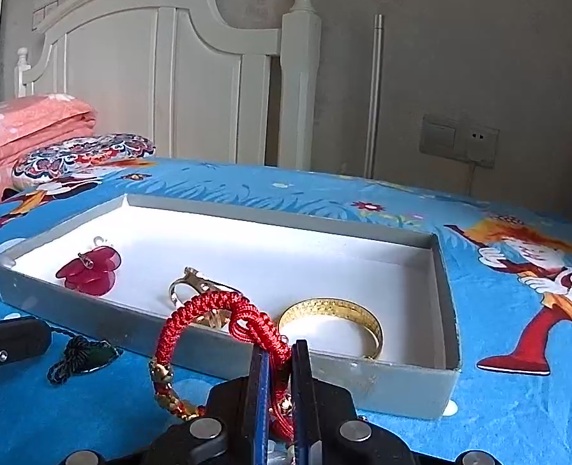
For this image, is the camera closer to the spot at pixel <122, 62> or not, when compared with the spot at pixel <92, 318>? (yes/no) no
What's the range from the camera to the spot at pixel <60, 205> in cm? Depth: 43.6 cm.
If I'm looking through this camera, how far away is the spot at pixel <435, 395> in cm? It's about 15.7 cm away.
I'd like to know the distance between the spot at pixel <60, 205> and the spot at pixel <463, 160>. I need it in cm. Approximately 79.5 cm.
